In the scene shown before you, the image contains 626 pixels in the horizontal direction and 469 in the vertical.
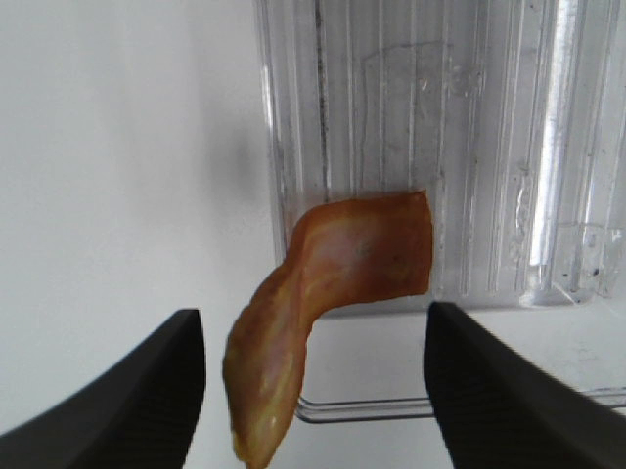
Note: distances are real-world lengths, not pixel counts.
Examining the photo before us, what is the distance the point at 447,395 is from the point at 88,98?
0.488 ft

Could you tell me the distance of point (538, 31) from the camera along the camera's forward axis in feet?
0.546

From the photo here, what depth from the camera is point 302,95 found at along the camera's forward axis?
0.564 feet

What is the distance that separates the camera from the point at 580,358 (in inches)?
8.33

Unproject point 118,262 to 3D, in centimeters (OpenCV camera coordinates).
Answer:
(-7.6, 1.9, 19.1)

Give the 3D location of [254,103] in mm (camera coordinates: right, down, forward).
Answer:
(-20, -39, 172)

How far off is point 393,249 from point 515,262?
5.2 cm

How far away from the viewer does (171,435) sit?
0.314ft

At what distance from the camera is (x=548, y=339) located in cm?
20.8

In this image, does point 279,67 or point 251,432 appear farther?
point 279,67

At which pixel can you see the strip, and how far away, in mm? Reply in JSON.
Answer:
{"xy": [337, 269], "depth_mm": 185}

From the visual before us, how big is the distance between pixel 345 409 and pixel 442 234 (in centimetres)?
9.2

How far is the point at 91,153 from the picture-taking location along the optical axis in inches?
6.96

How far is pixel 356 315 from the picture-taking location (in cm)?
20.2

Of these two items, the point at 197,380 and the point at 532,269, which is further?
the point at 532,269

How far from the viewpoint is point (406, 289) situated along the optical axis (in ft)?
0.627

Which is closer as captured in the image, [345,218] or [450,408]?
[450,408]

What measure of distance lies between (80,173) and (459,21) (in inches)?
5.70
